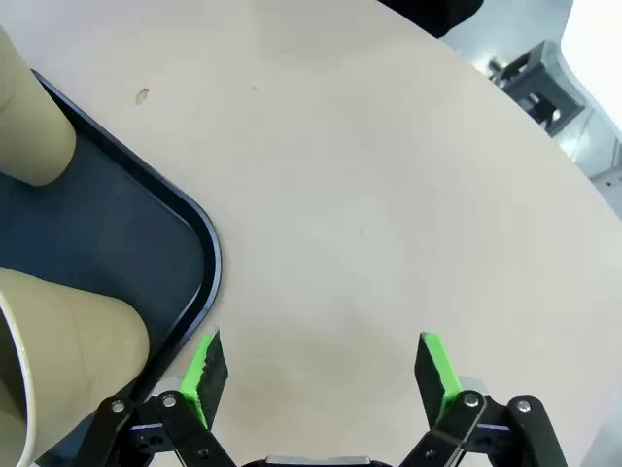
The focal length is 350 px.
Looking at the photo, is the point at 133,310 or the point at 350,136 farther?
the point at 350,136

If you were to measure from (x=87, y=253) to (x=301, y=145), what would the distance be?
0.612 ft

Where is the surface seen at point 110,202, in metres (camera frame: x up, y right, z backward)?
(0.032, -0.155, -0.238)

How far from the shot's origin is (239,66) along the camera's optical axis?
0.273 m

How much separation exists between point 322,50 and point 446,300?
242mm

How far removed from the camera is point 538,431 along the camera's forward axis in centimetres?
7.1

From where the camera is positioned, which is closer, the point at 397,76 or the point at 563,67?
the point at 397,76

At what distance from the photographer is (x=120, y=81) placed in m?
0.258

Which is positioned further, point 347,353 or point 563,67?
point 563,67

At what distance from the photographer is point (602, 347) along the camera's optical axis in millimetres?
280

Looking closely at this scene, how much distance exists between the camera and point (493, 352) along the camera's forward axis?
10.28 inches

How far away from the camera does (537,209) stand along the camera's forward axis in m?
0.290

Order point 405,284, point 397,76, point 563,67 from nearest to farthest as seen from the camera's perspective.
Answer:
point 405,284 < point 397,76 < point 563,67

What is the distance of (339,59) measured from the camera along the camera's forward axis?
0.287 meters

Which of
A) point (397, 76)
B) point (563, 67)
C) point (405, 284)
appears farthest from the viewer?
point (563, 67)

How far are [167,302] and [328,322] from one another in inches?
4.55

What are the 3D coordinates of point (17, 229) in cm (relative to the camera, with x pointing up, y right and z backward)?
(1.3, -25.1, -22.3)

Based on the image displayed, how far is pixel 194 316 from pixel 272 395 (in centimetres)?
7.8

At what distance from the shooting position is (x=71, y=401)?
0.104 m

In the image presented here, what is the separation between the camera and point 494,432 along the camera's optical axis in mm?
82

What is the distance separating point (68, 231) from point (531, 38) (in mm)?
2127

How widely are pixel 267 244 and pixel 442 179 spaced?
0.155m

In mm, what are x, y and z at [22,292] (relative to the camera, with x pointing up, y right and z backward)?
(-17, -105, -96)
